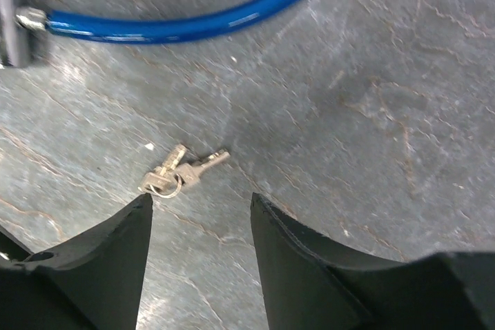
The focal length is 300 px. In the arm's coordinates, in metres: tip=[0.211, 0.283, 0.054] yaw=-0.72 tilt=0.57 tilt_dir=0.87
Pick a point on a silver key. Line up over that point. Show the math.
Silver key: pixel (189, 171)
Where the gripper would land: (202, 170)
Offset right in the picture ≈ -0.008 m
Offset up in the picture ≈ 0.000 m
Picture right, in the arm's axes = (cos(yaw), sin(yaw)) = (cos(-0.72), sin(-0.72)) = (0.752, -0.659)
Picture up, in the arm's axes = (-sin(yaw), cos(yaw)) = (0.659, 0.752)
Move = offset right * picture right + offset up * picture up = -0.008 * (0.752, -0.659) + 0.000 * (0.659, 0.752) = (-0.006, 0.005) m
Goal = tip + move = (0.211, 0.283) + (-0.006, 0.005) = (0.205, 0.288) m
Length of the move = sqrt((-0.006)^2 + 0.005^2) = 0.008 m
Lined up to begin with (within 0.02 m)? 0.008 < 0.02, so yes
